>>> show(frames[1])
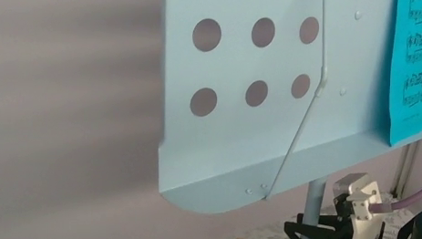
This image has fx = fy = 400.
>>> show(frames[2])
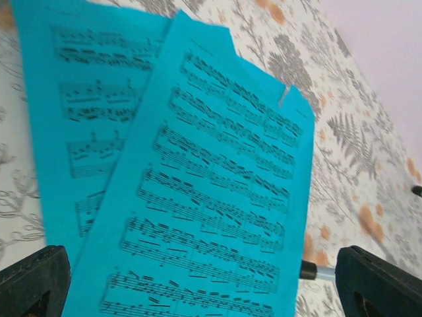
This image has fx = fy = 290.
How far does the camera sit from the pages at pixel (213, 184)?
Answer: about 26.3 cm
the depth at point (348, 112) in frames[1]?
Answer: about 35.0 cm
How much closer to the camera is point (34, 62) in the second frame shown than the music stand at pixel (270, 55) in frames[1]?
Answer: 9.4 cm
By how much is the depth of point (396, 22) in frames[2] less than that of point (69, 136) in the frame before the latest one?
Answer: 19.6 cm
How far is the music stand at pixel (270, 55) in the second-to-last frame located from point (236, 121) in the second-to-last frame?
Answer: about 5.3 cm
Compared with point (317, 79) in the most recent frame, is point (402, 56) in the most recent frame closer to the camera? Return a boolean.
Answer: false
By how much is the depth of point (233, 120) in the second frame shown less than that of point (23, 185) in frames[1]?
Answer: 38.2 cm
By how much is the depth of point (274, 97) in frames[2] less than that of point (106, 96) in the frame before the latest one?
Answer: 33.1 cm
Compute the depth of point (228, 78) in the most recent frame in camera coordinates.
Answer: about 29.7 cm
